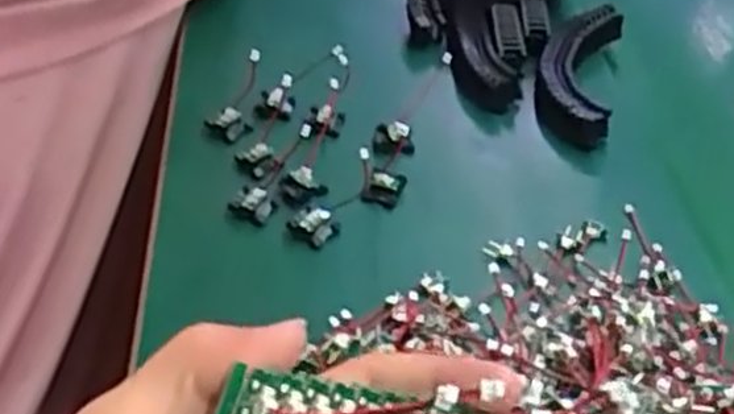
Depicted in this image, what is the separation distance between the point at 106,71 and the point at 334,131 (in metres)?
0.170

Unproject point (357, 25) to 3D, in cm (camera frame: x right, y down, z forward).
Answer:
(-0.6, -13.3, 70.3)

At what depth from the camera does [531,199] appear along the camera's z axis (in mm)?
542

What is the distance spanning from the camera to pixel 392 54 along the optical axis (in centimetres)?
67.6

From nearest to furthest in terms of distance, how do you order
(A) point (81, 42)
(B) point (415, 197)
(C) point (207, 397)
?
(C) point (207, 397)
(B) point (415, 197)
(A) point (81, 42)

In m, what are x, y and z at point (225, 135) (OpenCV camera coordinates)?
(-0.085, -0.044, 0.597)

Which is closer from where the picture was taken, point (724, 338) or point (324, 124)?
point (724, 338)

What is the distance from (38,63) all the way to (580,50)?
0.371 m

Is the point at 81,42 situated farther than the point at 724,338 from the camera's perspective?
Yes

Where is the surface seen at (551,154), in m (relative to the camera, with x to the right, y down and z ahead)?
(0.115, -0.032, 0.590)

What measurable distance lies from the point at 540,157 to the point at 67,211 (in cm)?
34.6

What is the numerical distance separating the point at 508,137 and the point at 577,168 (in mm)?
59

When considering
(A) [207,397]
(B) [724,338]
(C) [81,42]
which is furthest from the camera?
(C) [81,42]

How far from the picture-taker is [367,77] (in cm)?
64.7

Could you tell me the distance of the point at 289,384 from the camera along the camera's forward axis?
0.788 feet

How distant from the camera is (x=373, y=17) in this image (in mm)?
732

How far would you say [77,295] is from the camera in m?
0.757

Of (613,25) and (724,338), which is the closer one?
(724,338)

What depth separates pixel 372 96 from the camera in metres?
0.629

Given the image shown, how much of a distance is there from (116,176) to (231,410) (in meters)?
0.519

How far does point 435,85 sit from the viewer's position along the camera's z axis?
650 millimetres

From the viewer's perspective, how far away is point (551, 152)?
1.940 ft

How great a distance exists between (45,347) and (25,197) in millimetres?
129
